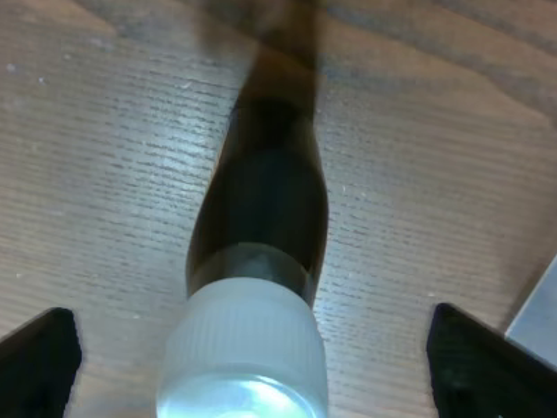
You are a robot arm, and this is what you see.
Q1. How far away does the bottle at (243, 371) sit from the point where this was shot (cm)? Return JSON.
A1. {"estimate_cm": 6.7}

